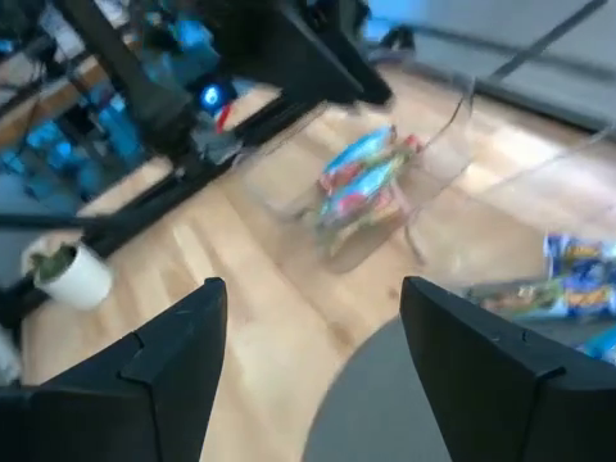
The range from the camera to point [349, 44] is 0.257 m.
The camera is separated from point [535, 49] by 2.106 m.
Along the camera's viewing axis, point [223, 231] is 0.595 m out.
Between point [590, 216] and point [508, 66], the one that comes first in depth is point [590, 216].
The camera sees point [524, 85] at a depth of 1.968 m.
